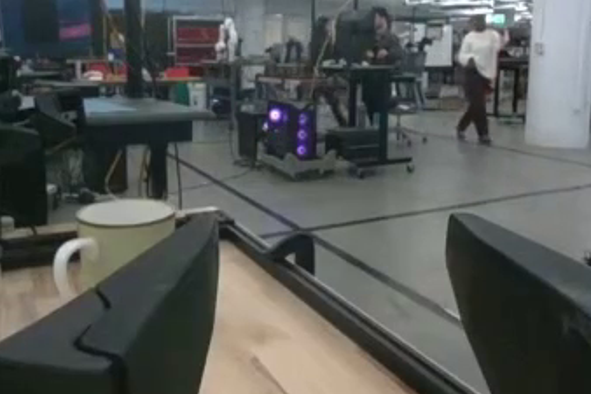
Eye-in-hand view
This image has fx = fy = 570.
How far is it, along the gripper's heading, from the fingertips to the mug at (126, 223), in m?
about 0.363 meters
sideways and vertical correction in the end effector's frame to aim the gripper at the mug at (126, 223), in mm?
149 millimeters left; 202 millimeters down
